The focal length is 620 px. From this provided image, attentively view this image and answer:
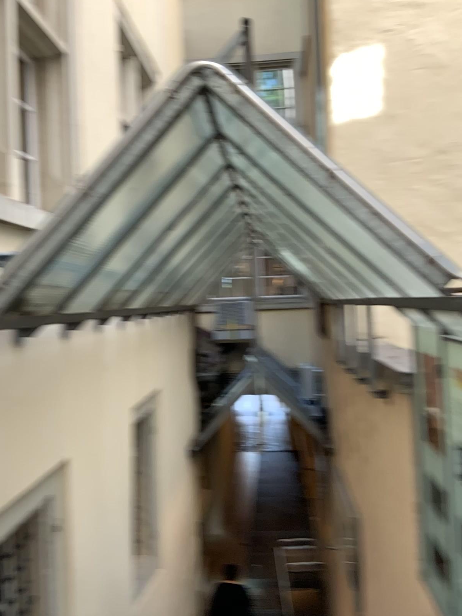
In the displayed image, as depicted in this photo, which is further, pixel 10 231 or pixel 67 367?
pixel 67 367

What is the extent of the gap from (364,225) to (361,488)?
279 centimetres

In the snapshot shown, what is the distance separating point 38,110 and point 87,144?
0.42m

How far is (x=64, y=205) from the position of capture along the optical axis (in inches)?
85.7

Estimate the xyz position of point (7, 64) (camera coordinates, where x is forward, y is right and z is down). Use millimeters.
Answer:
(2959, -1081, -1177)

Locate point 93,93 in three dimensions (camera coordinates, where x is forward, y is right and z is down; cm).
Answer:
(406, -91, -142)

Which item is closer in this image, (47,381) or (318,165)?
(318,165)

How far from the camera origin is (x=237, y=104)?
80.6 inches

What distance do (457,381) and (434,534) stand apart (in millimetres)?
854

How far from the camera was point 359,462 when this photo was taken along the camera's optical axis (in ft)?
14.5

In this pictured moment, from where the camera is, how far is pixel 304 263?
3.74 meters

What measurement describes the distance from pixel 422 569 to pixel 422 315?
4.15 feet

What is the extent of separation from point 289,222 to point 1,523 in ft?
6.40

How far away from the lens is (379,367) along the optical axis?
12.1 ft

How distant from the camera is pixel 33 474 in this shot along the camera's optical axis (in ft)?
9.54

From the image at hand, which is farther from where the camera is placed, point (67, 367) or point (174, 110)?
point (67, 367)

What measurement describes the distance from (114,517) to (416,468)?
6.51ft

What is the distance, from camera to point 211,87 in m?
2.05

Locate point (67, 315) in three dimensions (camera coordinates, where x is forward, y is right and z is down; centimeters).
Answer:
(289, -76, 3)

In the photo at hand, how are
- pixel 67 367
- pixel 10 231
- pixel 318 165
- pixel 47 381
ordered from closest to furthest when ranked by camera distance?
pixel 318 165, pixel 10 231, pixel 47 381, pixel 67 367

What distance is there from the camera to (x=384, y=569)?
3752 mm

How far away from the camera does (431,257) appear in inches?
79.5

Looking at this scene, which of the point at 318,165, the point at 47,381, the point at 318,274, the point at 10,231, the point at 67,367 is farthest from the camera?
the point at 318,274
